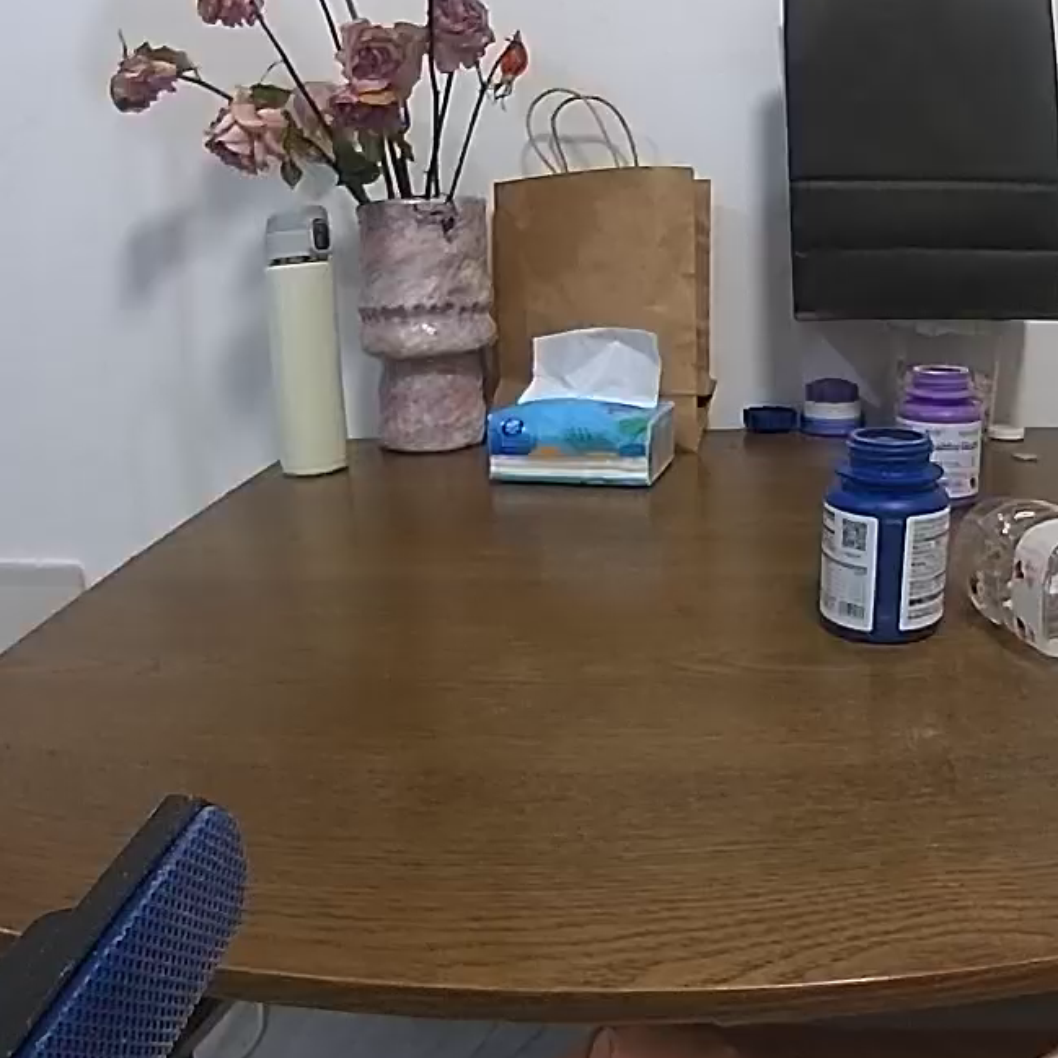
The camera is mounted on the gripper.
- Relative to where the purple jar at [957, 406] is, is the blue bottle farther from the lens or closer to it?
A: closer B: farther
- A
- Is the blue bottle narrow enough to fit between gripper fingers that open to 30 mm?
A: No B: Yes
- A
